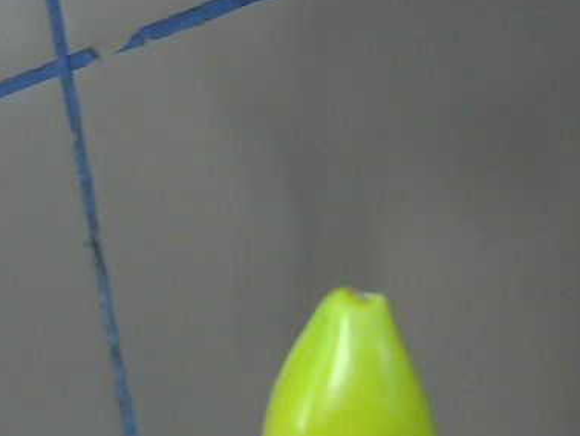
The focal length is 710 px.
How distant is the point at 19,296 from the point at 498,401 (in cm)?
29.7

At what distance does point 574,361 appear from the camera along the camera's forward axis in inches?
12.17

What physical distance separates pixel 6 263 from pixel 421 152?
28.2 centimetres

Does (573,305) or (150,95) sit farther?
(150,95)

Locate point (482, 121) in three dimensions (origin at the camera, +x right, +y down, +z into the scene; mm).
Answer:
(86, -43, 316)

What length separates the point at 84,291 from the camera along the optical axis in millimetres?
428

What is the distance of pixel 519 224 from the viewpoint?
313 mm

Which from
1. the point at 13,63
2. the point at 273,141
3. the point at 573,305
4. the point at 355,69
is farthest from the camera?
the point at 13,63

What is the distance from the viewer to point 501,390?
0.324 m

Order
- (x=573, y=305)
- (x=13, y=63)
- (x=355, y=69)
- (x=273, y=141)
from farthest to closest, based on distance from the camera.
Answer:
(x=13, y=63) > (x=273, y=141) > (x=355, y=69) > (x=573, y=305)

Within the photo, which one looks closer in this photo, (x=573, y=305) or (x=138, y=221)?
(x=573, y=305)

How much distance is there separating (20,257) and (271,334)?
18.3 cm

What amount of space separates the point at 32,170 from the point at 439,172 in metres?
0.256

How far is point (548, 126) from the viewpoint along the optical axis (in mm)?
304

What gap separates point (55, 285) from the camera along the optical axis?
43.8 cm

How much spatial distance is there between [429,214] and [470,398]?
85 mm

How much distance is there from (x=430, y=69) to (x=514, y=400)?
0.152 meters

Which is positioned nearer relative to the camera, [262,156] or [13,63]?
[262,156]

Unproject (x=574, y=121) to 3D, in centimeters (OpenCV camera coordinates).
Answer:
(12.0, -4.1, 29.9)

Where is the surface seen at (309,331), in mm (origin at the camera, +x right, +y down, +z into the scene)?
(3, 20, 127)

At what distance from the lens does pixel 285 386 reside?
0.414 ft

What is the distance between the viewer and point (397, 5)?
327 mm

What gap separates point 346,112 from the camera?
0.344m
